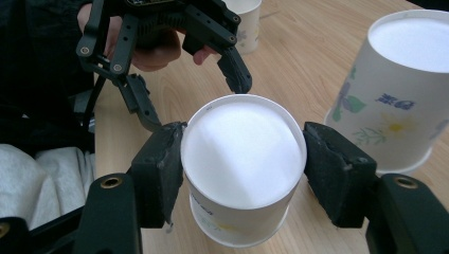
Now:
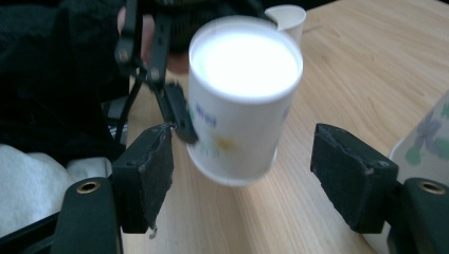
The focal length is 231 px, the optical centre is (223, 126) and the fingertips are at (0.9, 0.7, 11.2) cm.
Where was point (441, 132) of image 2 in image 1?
[350, 91]
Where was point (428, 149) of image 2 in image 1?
[344, 106]
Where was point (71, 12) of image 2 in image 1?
[28, 3]
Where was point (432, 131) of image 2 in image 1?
[346, 91]
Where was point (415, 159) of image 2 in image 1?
[337, 116]
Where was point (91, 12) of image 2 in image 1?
[49, 4]
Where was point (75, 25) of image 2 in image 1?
[33, 18]
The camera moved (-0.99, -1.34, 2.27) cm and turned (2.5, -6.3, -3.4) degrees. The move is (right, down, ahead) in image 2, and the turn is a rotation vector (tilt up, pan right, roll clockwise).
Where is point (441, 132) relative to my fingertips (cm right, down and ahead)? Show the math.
Match in image 1: (350, 91)
Lens distortion: small
Without the rotation = (350, 91) rotated by (-2.5, 6.3, 3.4) degrees = (386, 108)
Disparity in x = 386 - 441 = -55 px
Pixels from centre = 386 - 223 = 163 px
Depth = (focal length × move right - pixels from centre × move ahead) / disparity = (231 × (-0.99) - 163 × 2.27) / (-55) = (-228.69 - 370.01) / (-55) = -598.7 / (-55) = 10.9 cm
Right of the camera = (x - centre x) × depth / focal length = (441 - 223) × 10.9 / 231 = 10.3 cm
Down from the camera = (y - centre y) × depth / focal length = (132 - 126) × 10.9 / 231 = 0.3 cm
Offset = (right, down, depth) - fingertips = (10.3, 0.3, 10.9) - (0.9, 0.7, 11.2) = (9.4, -0.4, -0.3) cm
Between the fingers? no
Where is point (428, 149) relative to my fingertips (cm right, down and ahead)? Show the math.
Match in image 1: (344, 106)
Lens distortion: small
Without the rotation = (344, 106) rotated by (-2.5, 6.3, 3.4) degrees = (379, 124)
Disparity in x = 379 - 428 = -49 px
Pixels from centre = 379 - 223 = 156 px
Depth = (focal length × move right - pixels from centre × move ahead) / disparity = (231 × (-0.99) - 156 × 2.27) / (-49) = (-228.69 - 354.12) / (-49) = -582.81 / (-49) = 11.9 cm
Right of the camera = (x - centre x) × depth / focal length = (428 - 223) × 11.9 / 231 = 10.6 cm
Down from the camera = (y - centre y) × depth / focal length = (149 - 126) × 11.9 / 231 = 1.2 cm
Offset = (right, down, depth) - fingertips = (10.6, 1.2, 11.9) - (0.9, 0.7, 11.2) = (9.7, 0.5, 0.7) cm
Between the fingers? no
